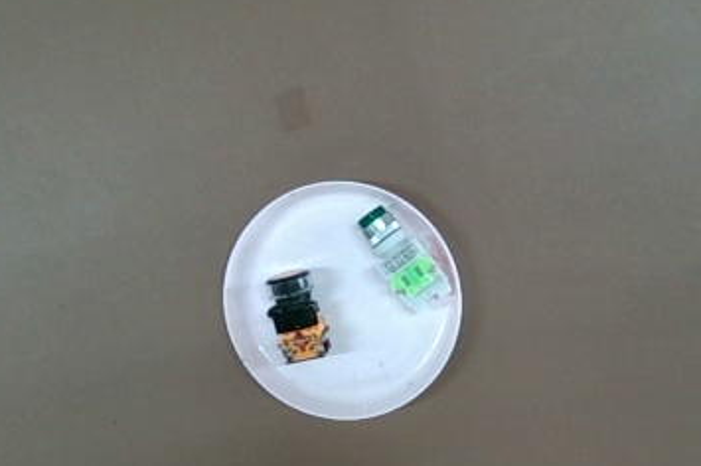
* **camera-to-plate @ 391,350 distance (centimetres):** 60
* **the plate @ 391,350 width estimate (centimetres):** 18
